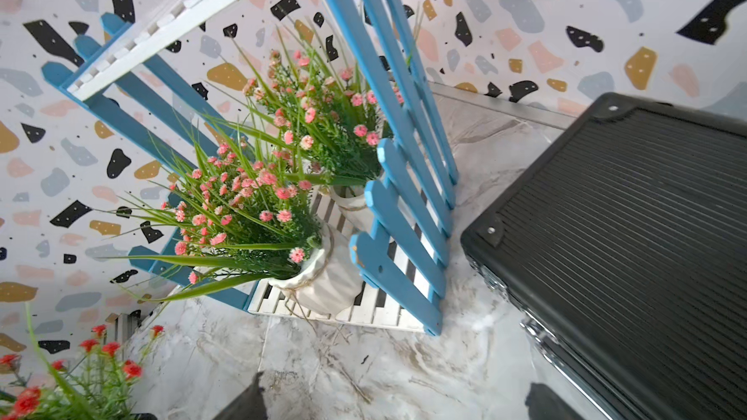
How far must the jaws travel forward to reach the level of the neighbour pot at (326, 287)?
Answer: 0.180 m.
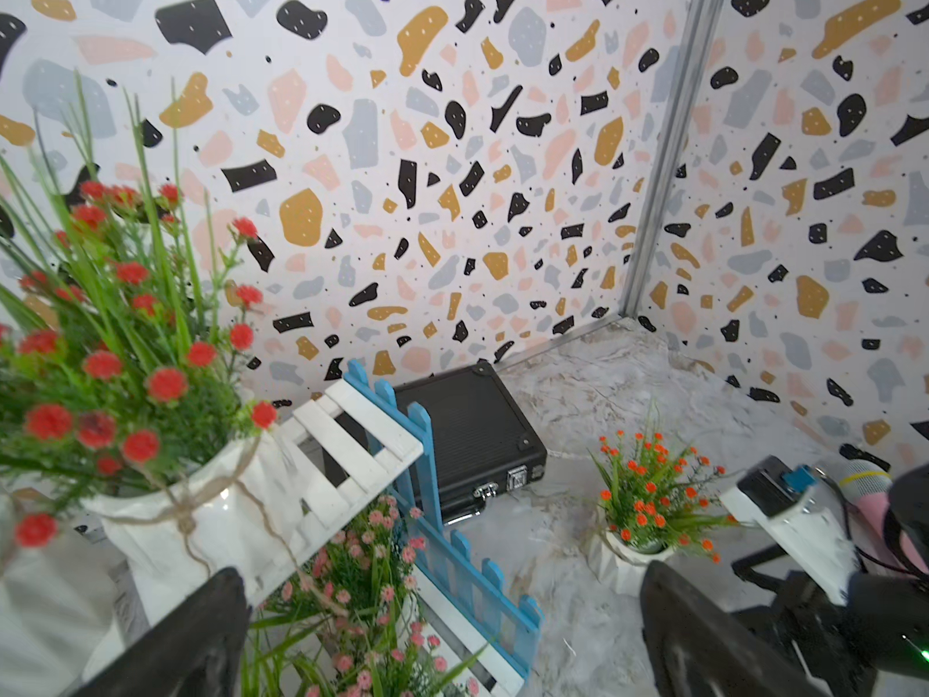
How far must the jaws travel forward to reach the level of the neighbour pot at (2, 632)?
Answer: 0.033 m.
